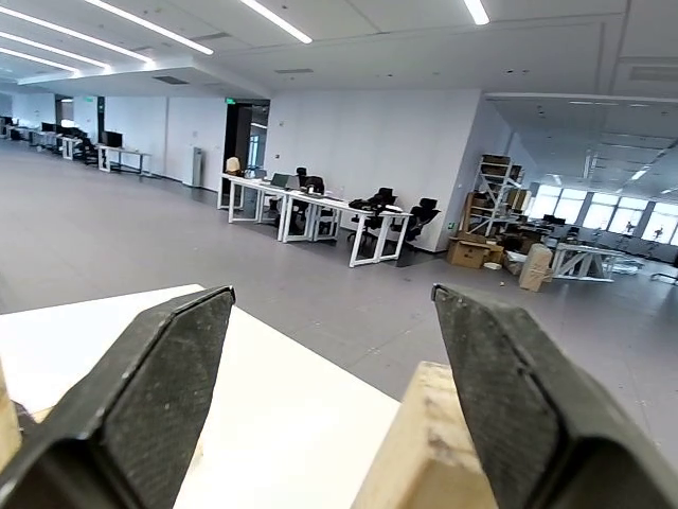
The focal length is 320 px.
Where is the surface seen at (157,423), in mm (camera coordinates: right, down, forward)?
(-34, 28, 62)

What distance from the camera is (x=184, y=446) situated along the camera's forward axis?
71 mm

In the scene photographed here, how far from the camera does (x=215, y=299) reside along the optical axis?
8.9 centimetres

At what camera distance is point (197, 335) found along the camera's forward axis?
7.8 cm

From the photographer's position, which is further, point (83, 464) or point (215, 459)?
point (215, 459)

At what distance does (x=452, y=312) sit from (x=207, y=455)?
1.083 ft

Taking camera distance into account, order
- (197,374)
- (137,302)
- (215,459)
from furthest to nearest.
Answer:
1. (137,302)
2. (215,459)
3. (197,374)

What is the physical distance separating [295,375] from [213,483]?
18.6 cm

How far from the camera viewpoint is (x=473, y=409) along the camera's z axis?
0.249 ft

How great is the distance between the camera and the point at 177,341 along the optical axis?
6.9 cm

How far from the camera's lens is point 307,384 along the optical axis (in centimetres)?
45.4

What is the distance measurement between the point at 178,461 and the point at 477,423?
2.61 inches

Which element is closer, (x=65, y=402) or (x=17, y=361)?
(x=65, y=402)

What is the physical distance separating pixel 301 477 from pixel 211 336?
29.2 cm

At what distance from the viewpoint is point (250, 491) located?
11.58 inches

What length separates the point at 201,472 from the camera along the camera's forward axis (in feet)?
0.998

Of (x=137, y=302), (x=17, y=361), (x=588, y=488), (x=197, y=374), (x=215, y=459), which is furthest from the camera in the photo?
(x=137, y=302)

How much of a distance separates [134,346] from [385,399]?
0.433m

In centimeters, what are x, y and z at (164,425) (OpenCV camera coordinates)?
(-3.3, 3.0, 6.4)

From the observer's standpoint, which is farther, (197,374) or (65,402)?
(197,374)

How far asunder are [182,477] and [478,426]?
0.067 metres

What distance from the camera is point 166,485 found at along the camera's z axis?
0.212 ft

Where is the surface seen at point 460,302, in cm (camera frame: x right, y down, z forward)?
(3.2, 0.7, 8.2)
